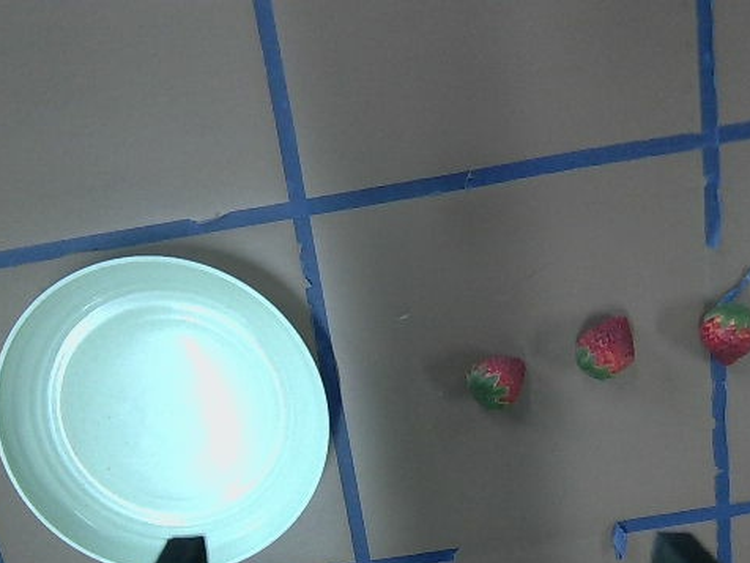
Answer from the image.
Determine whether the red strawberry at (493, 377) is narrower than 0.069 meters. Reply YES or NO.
YES
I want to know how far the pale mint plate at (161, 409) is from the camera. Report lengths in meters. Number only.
0.452
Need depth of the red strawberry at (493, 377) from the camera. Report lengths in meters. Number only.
0.428
